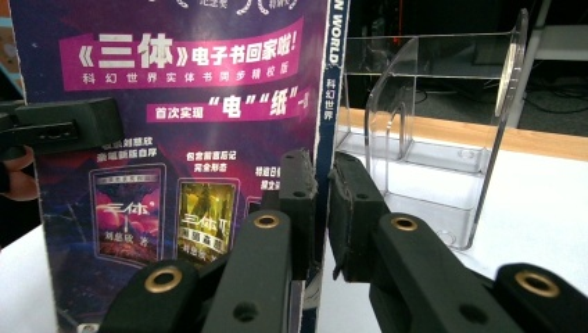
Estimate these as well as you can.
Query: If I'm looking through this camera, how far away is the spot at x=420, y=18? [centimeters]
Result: 156.9cm
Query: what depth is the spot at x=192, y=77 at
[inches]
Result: 6.1in
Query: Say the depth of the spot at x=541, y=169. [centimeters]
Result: 28.8cm
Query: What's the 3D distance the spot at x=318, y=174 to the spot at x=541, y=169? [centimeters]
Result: 30.3cm
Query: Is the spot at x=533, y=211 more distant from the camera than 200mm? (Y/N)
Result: Y
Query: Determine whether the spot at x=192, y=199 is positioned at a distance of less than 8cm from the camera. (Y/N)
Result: N
